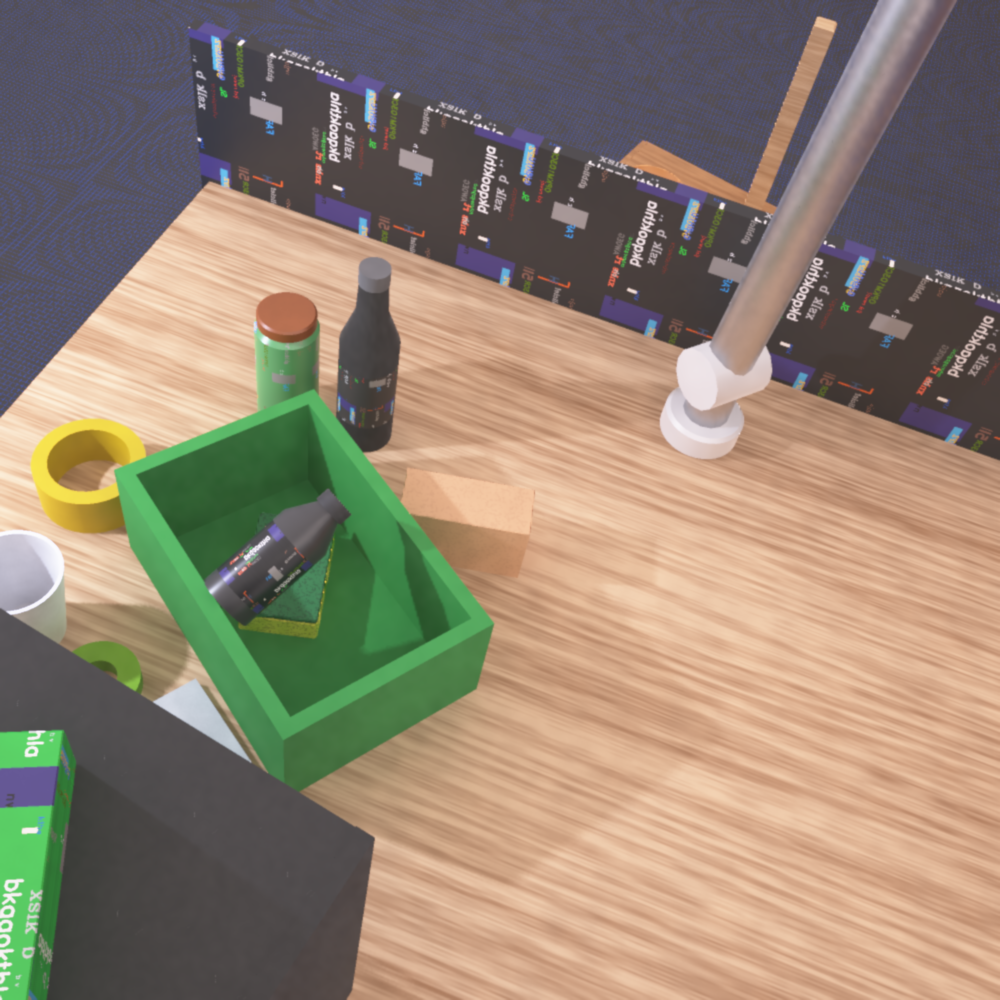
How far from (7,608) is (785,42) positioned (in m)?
3.297

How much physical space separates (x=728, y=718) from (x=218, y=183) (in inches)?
35.46

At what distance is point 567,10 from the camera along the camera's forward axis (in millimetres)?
3504

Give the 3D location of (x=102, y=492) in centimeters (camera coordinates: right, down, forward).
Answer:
(-37.3, -0.7, 105.1)

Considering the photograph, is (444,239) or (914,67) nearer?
(914,67)

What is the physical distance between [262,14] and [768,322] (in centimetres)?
266.1

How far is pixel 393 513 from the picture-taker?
996 millimetres

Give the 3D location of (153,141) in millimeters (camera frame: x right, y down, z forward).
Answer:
(-880, -910, 2841)

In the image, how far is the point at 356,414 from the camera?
113.7cm

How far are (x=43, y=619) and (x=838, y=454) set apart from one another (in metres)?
0.857

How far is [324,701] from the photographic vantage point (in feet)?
2.881

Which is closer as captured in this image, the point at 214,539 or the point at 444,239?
the point at 214,539

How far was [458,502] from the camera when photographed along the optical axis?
1068 mm

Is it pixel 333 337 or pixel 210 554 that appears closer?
pixel 210 554

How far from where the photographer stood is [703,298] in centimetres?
128.4

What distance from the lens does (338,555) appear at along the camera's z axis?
1100 millimetres

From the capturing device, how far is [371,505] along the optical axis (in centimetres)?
102.9
